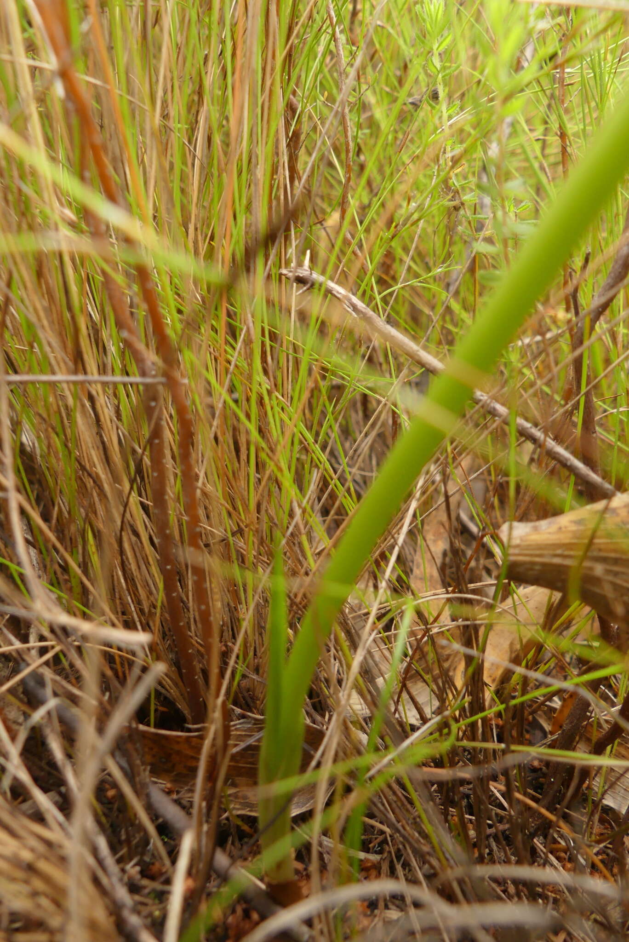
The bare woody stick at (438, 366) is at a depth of twenty-three centimetres.
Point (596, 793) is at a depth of twenty-seven centimetres.
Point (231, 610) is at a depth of twenty-seven centimetres.
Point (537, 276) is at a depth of seventeen centimetres.
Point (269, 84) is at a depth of twenty-four centimetres.
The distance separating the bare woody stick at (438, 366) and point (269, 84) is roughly nine centimetres.
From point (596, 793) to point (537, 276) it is eighteen centimetres.
